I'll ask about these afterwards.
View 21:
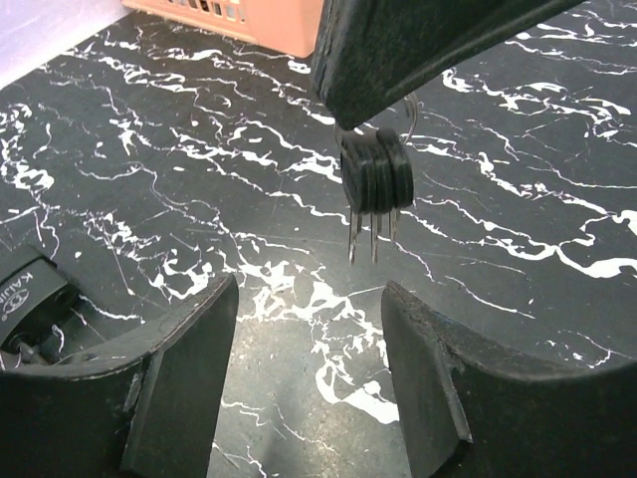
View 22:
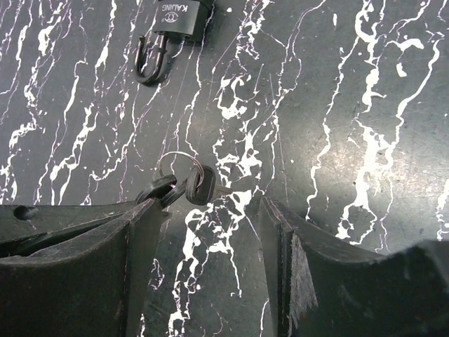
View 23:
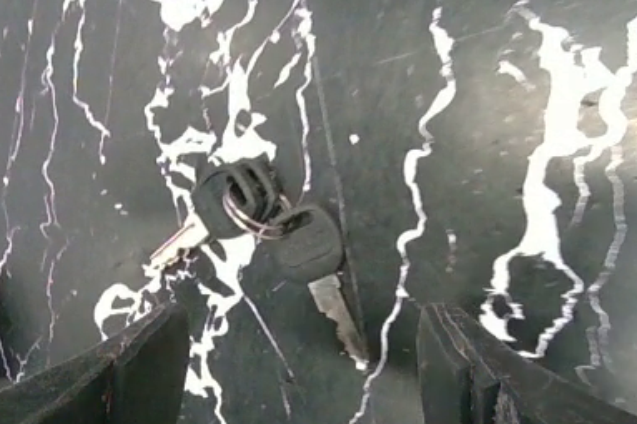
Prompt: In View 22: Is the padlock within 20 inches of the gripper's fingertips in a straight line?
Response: Yes.

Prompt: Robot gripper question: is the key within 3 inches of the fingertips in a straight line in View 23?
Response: Yes.

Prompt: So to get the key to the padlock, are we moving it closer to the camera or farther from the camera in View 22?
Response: Farther.

